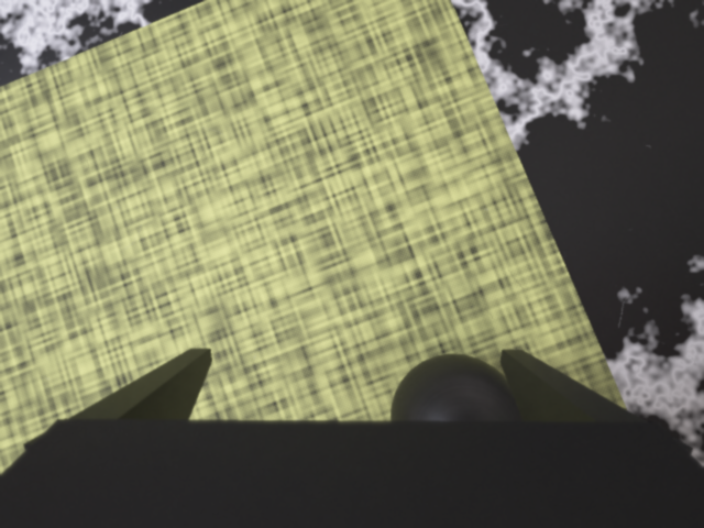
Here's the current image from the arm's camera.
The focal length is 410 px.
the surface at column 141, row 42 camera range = 9.1 in
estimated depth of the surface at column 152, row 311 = 8.7 in
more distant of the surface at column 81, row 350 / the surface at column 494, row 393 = the surface at column 81, row 350
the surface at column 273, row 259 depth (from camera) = 8.6 in
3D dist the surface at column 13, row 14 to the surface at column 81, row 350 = 7.8 in
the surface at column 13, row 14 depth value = 9.4 in
